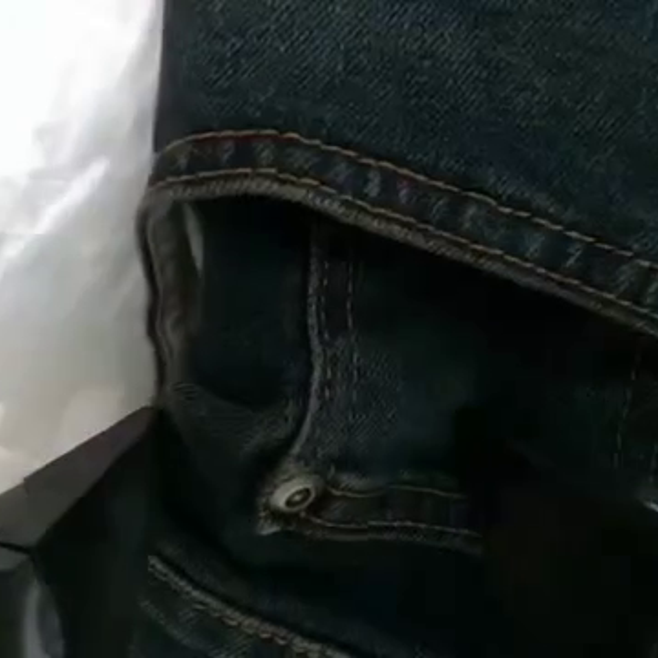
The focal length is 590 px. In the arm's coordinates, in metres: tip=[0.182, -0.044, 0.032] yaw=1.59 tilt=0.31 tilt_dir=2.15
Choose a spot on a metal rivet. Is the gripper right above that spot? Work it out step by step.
Metal rivet: at (298, 494)
Spot straight below the gripper: (310, 438)
Gap right in the picture ≈ -0.006 m
Gap up in the picture ≈ -0.006 m
Picture right, in the arm's axes = (cos(yaw), sin(yaw)) = (cos(1.59), sin(1.59)) = (-0.019, 1.000)
Picture up, in the arm's axes = (-sin(yaw), cos(yaw)) = (-1.000, -0.019)
Move = gap right * picture right + gap up * picture up = -0.006 * (-0.019, 1.000) + (-0.006) * (-1.000, -0.019) = (0.006, -0.006) m
New position = tip + move = (0.182, -0.044) + (0.006, -0.006) = (0.188, -0.050) m
Length of the move = sqrt(0.006^2 + (-0.006)^2) = 0.008 m
Lined up (within 0.02 m)? 0.008 < 0.02, so yes
